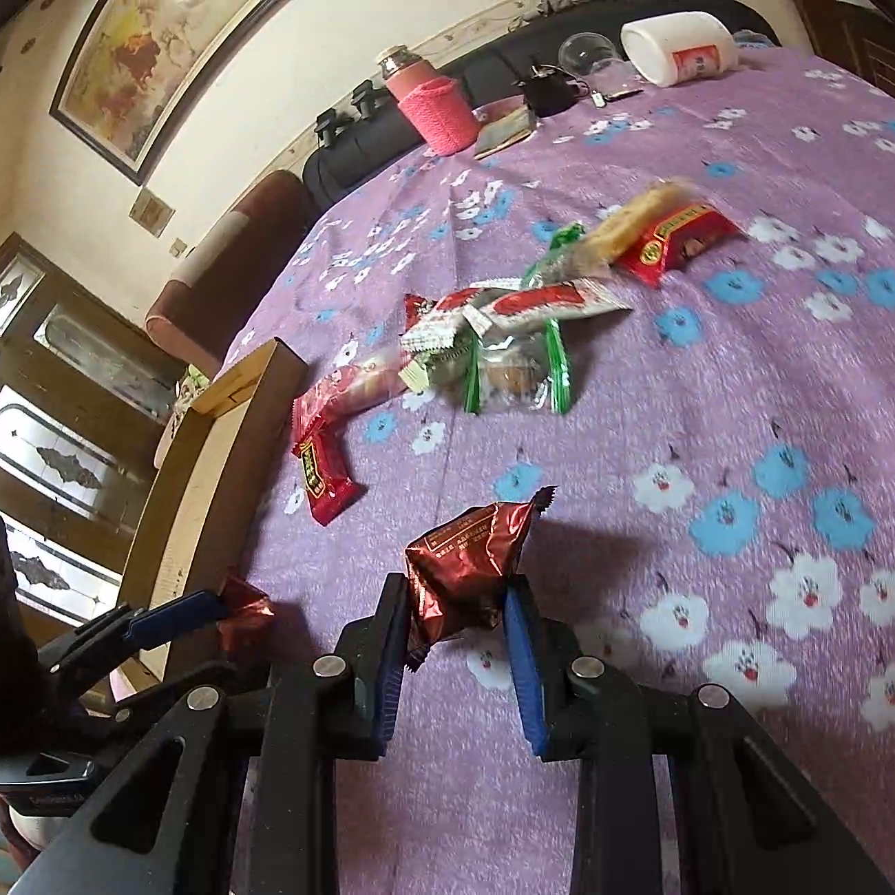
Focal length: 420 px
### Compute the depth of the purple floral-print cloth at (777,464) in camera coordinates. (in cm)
10.5

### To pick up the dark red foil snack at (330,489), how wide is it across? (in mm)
27

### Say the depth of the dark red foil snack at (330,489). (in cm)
21.7

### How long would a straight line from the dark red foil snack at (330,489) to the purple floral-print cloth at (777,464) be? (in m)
0.202

